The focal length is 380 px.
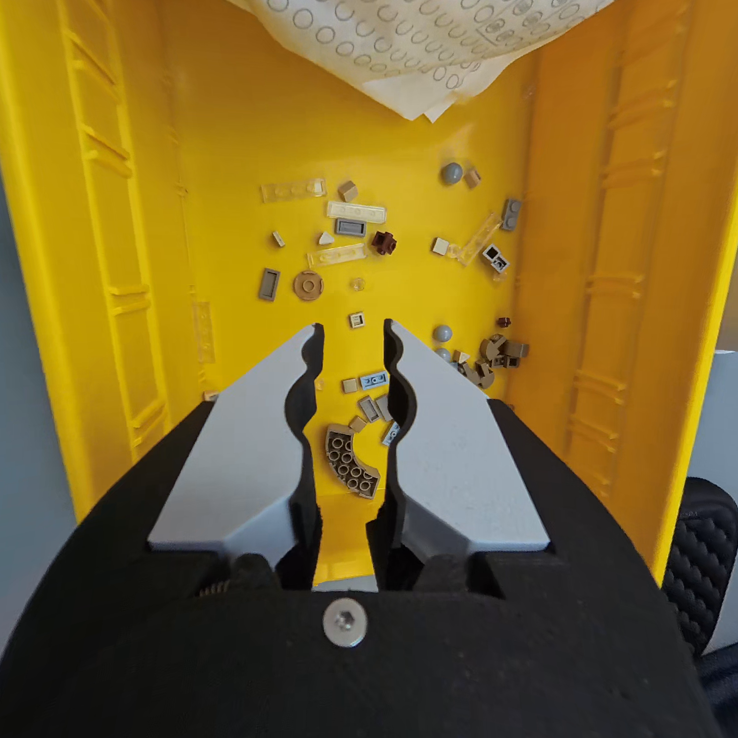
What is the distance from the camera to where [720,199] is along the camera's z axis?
0.426 ft

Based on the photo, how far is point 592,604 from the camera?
0.189 ft

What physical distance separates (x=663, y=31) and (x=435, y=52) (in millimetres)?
86

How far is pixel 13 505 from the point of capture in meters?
0.193

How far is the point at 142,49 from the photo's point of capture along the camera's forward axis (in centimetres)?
13.9

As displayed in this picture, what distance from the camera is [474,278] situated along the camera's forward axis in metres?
0.220

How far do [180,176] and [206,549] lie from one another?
17.7 centimetres

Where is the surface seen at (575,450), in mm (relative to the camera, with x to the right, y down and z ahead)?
(105, 41, 199)

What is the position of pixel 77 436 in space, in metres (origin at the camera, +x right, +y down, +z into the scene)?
(-0.082, 0.019, 0.104)

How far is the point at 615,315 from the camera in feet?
0.558

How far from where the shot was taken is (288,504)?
0.070 metres

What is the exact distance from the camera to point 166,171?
15.9cm

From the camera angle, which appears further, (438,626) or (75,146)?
(75,146)

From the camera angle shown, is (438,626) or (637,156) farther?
(637,156)

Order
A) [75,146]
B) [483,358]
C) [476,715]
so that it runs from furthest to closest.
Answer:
[483,358]
[75,146]
[476,715]

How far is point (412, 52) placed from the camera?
0.422 feet

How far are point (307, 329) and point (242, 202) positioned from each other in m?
0.102

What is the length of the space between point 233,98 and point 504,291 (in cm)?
17.4

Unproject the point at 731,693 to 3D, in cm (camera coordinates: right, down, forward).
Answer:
(29.1, 26.1, 32.2)

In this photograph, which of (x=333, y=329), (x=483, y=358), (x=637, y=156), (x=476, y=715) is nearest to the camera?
(x=476, y=715)

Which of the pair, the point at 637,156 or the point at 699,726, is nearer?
the point at 699,726

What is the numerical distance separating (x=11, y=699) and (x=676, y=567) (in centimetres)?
38.9

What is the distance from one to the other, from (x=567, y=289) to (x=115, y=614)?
0.208 m
